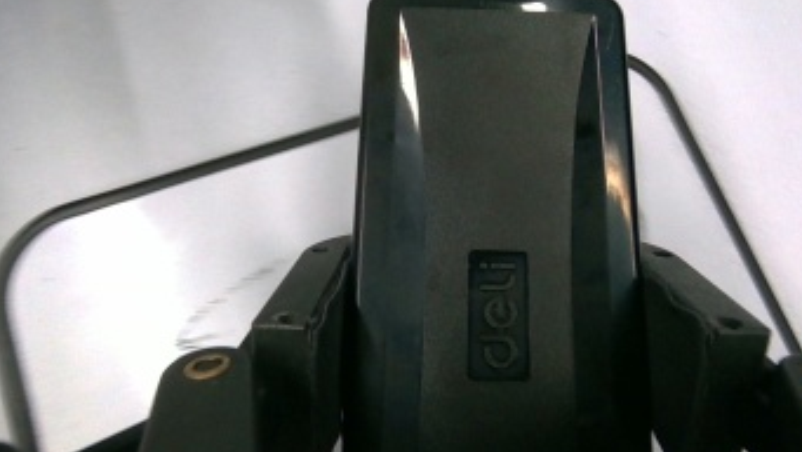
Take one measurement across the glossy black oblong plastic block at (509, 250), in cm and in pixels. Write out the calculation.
Real span ≈ 4.3 cm
Edge pixels: (356, 250), (636, 250)
Span in the image = 636 − 356 = 280 px
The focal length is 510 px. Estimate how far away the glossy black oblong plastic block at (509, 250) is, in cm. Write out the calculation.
Depth = focal length × real span / span in the image = 510 × 4.3 / 280 = 7.8 cm
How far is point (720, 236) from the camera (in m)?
0.127
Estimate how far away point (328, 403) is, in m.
0.069
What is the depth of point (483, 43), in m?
0.085
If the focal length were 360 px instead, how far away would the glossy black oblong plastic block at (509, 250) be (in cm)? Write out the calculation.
Depth = focal length × real span / span in the image = 360 × 4.3 / 280 = 5.5 cm
